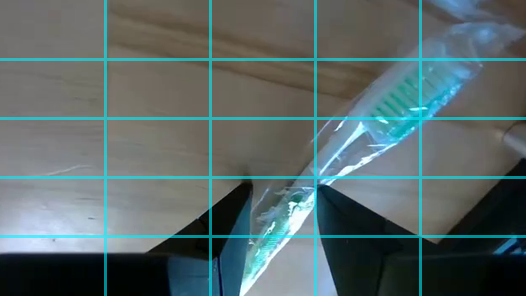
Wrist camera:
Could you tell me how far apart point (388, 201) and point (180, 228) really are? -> 76 mm
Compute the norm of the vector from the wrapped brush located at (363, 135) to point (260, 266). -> 67 mm
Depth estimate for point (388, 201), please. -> 101 mm
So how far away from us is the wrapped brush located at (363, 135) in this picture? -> 84 mm
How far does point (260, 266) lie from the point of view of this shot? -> 110 mm
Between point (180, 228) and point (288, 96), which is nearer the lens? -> Point (288, 96)
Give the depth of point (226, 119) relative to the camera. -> 69 mm
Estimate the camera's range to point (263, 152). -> 78 mm
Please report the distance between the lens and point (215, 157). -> 76 mm
